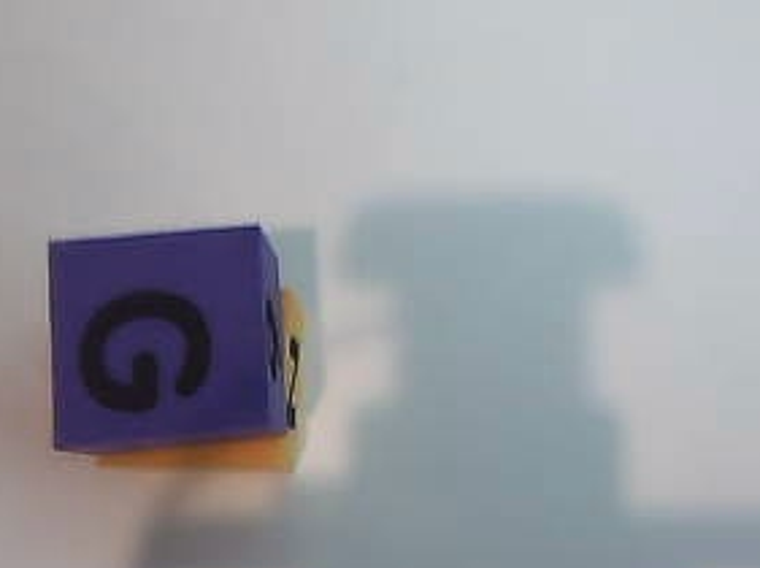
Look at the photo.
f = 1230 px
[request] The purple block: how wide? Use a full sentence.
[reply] A gripper closing on the purple block needs an opening of about 5.4 cm.
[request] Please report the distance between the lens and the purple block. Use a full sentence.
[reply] Along the camera's viewing axis, the purple block is 29.7 cm out.
